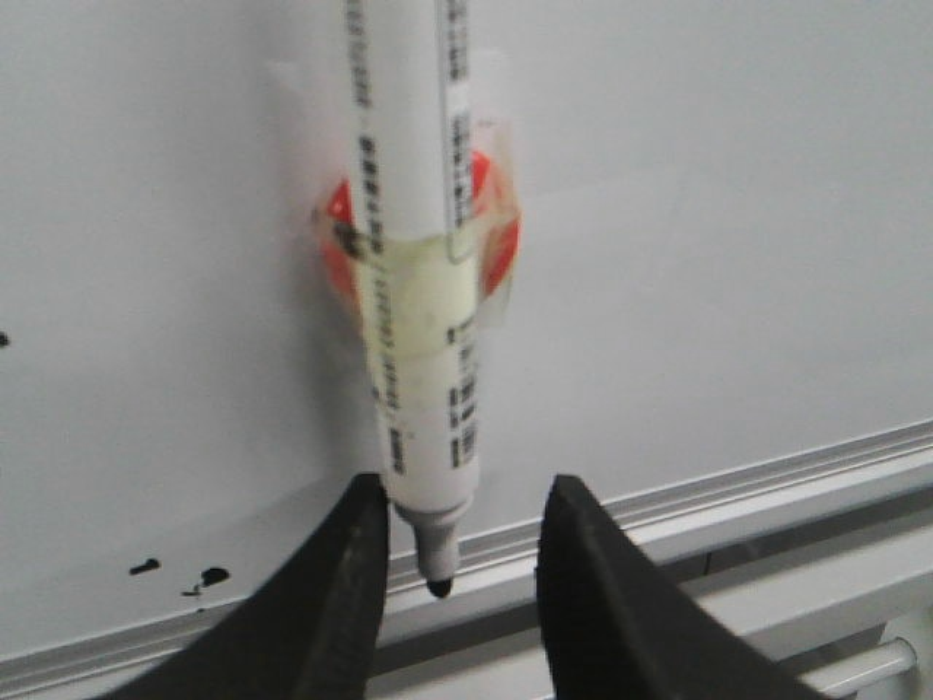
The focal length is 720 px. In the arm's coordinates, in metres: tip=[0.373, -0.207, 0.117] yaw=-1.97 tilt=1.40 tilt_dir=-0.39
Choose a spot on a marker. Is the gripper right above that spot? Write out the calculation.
Marker: at (416, 292)
Spot straight below the gripper: (464, 525)
Gap right in the image: about -0.005 m
Gap up in the image: about -0.004 m
Image right, in the arm's axes = (cos(yaw), sin(yaw)) = (cos(-1.97), sin(-1.97)) = (-0.389, -0.921)
Image up, in the arm's axes = (-sin(yaw), cos(yaw)) = (0.921, -0.389)
Move = gap right * image right + gap up * image up = -0.005 * (-0.389, -0.921) + (-0.004) * (0.921, -0.389) = (-0.002, 0.006) m
Target = tip + move = (0.373, -0.207) + (-0.002, 0.006) = (0.371, -0.201) m
Distance to move = sqrt((-0.002)^2 + 0.006^2) = 0.006 m
Lined up (within 0.02 m)? 0.006 < 0.02, so yes
